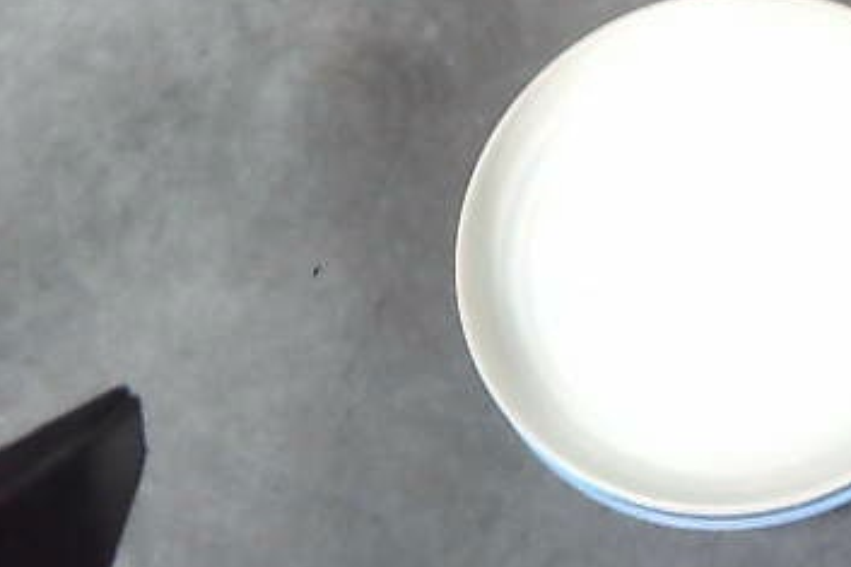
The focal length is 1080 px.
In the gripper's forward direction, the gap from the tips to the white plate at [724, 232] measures 284 mm.
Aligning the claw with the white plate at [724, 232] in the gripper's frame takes 72 mm to the right and 110 mm down.
